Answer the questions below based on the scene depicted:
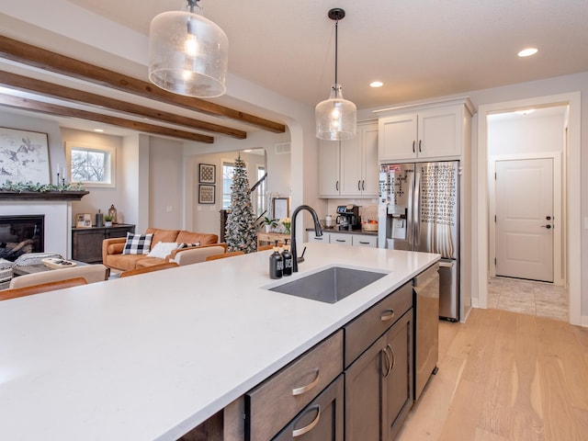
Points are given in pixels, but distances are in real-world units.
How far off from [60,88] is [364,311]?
4602 millimetres

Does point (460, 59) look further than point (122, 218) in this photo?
No

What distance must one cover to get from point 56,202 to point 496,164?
25.1 ft

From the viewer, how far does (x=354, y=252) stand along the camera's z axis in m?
2.66

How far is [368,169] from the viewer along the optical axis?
461cm

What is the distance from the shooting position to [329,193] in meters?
4.96

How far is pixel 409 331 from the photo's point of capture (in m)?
1.86

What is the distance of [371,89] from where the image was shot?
13.3 ft

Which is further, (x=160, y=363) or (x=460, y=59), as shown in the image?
(x=460, y=59)

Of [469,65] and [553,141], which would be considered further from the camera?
[553,141]

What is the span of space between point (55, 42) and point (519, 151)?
632 centimetres

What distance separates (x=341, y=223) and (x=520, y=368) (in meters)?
2.75

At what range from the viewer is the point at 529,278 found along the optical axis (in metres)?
5.52

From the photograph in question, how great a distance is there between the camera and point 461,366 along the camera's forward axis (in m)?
2.68

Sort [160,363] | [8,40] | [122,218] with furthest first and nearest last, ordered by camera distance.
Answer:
[122,218] → [8,40] → [160,363]

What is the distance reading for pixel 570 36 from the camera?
2.73m

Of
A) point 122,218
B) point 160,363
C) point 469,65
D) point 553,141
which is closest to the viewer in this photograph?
point 160,363

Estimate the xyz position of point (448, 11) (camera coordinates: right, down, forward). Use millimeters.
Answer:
(1129, -1524, 2395)

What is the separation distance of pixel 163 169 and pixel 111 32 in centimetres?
513

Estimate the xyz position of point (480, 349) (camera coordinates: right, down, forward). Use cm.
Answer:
(169, 117, 297)

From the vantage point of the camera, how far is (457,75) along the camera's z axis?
11.8 feet

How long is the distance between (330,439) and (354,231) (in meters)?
3.68

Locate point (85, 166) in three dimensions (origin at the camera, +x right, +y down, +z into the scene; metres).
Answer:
(-4.24, -1.09, 6.69)
